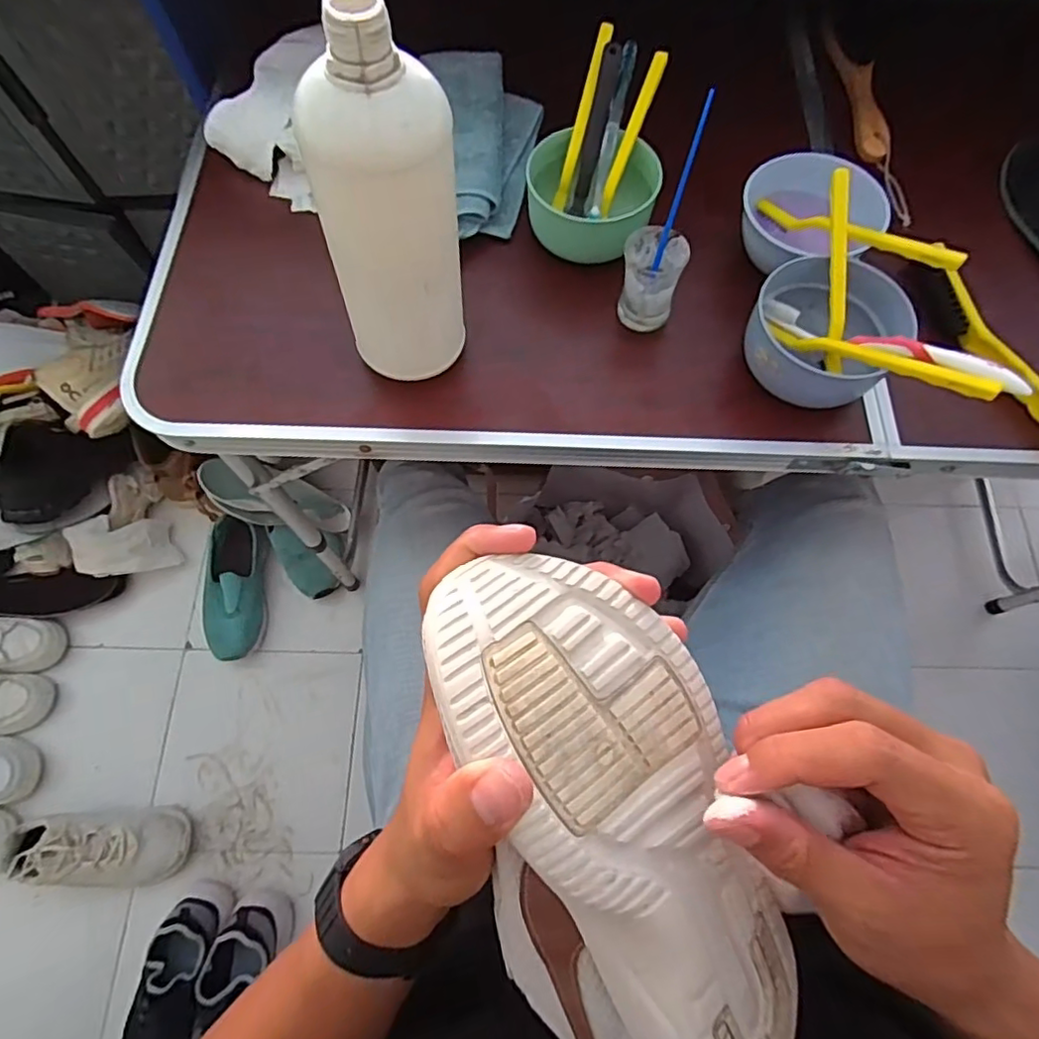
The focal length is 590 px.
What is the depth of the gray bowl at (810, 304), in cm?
45.1
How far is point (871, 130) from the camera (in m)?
0.569
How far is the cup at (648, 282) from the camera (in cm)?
47.4
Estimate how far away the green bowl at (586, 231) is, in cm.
49.8
